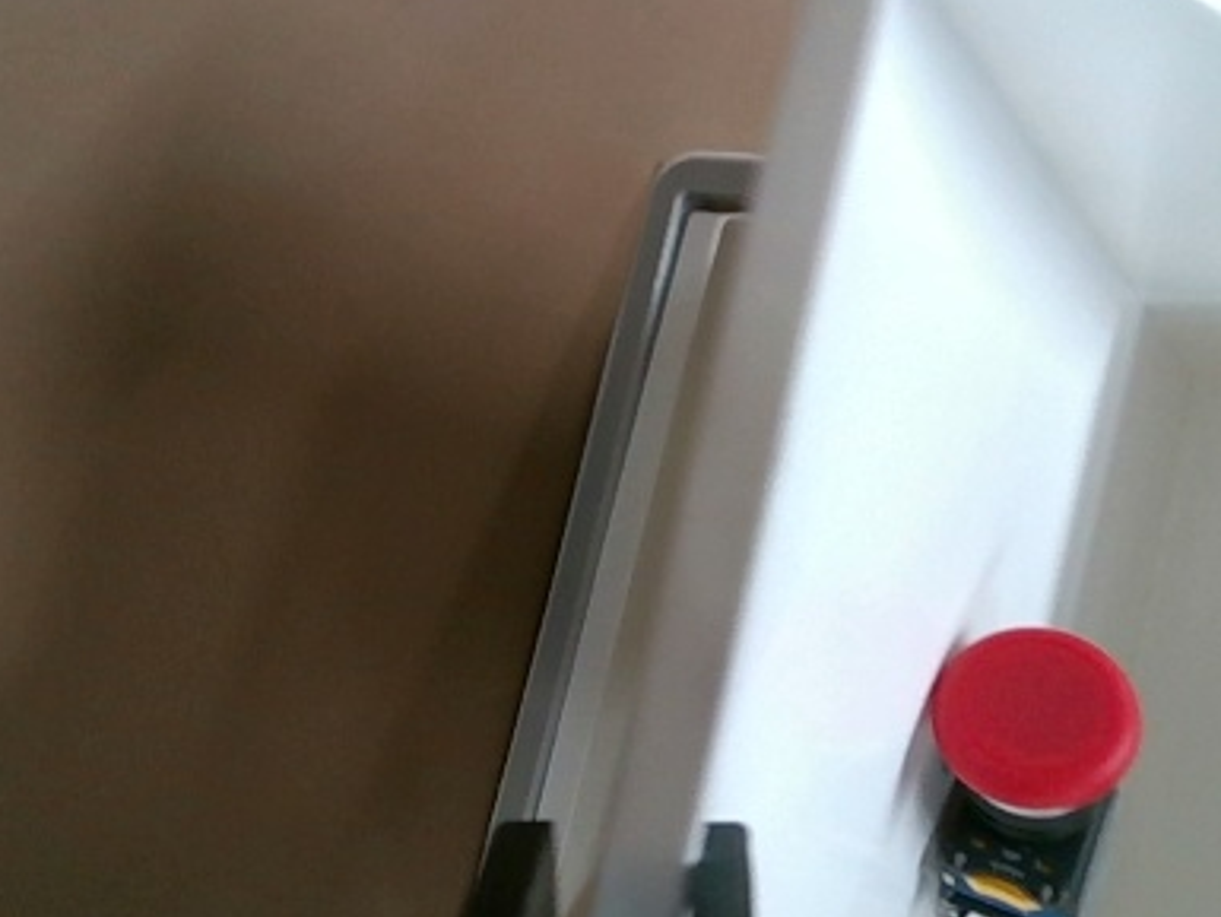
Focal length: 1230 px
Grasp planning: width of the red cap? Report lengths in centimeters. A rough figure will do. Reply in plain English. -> The span of the red cap from edge to edge is 4cm.
